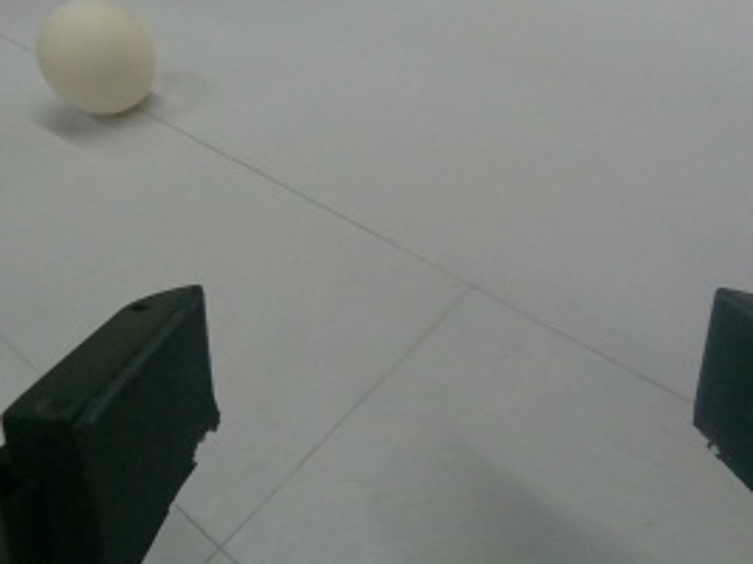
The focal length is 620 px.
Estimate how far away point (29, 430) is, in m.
0.063
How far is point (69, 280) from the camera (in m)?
0.179
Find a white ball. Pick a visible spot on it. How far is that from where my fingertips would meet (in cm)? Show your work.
Where the fingertips would meet: at (445, 325), depth ≈ 11.2 cm
White ball: at (97, 57), depth ≈ 21.2 cm
Ahead = object depth − fingertip depth = 21.2 − 11.2 = 10.0 cm
Right of the fingertips ≈ -11.3 cm
Down from the fingertips ≈ -8.7 cm
Total distance = √(ahead² + right² + down²) = √(10.0² + (-11.3)² + (-8.7)²) = 17.4 cm
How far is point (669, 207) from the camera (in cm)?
19.5
